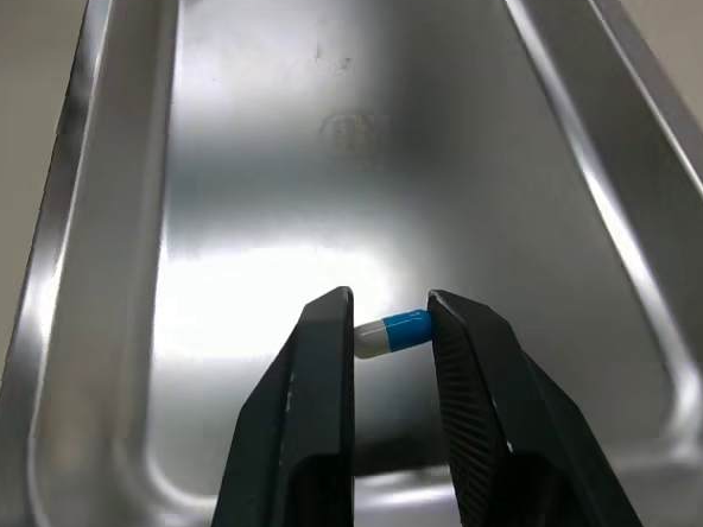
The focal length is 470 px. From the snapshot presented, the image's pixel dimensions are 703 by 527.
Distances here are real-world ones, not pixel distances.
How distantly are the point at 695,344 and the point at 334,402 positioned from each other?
12.6cm

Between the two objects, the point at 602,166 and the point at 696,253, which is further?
the point at 602,166

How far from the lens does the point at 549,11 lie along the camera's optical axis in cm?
20.0

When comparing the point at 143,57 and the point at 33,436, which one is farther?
the point at 143,57

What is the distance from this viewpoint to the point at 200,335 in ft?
0.476

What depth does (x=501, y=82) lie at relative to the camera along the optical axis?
19.7 centimetres

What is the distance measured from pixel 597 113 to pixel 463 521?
16.0 centimetres

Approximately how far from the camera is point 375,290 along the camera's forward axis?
0.496 ft

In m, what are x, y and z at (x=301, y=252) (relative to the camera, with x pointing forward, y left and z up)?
(0.158, 0.017, 0.004)

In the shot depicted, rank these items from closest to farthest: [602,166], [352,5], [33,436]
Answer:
[33,436]
[602,166]
[352,5]

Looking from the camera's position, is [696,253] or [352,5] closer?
[696,253]

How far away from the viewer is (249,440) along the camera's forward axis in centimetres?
6.1

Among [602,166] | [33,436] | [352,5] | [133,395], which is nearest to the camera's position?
[33,436]

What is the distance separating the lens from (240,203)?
0.167 meters

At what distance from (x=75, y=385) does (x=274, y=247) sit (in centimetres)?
7.0

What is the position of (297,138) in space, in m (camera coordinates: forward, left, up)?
(0.181, 0.021, 0.049)

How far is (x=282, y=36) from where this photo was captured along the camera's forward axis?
20.8 cm

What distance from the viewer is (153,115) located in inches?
7.19

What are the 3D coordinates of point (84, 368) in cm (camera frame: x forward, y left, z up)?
(12.5, 7.2, -2.8)

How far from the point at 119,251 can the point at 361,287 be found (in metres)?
0.078

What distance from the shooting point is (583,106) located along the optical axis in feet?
0.593

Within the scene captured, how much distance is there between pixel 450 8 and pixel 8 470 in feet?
0.782

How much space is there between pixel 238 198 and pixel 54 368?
0.259 feet
